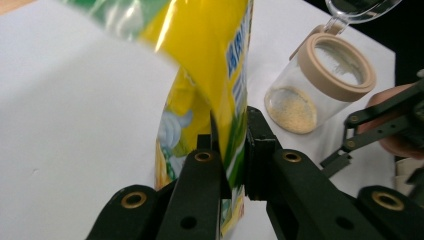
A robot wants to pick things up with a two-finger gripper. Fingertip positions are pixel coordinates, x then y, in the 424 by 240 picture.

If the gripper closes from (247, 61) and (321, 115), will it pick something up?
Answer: No

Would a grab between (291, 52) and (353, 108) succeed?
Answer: Yes

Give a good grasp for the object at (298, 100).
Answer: [[291, 52], [354, 107]]

